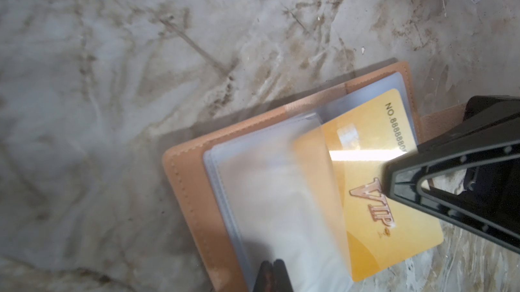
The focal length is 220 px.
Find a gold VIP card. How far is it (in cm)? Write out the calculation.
Pixel: (367, 136)
Edges: (342, 114), (408, 257)
Span in pixels = √((408 - 342)² + (257 - 114)²) = 157 px
Real span ≈ 8.0 cm
Distance = focal length · real span / span in pixels = 220 · 8.0 / 157 = 11.2 cm
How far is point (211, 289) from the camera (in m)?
0.095
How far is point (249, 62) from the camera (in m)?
0.105
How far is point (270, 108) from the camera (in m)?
0.109
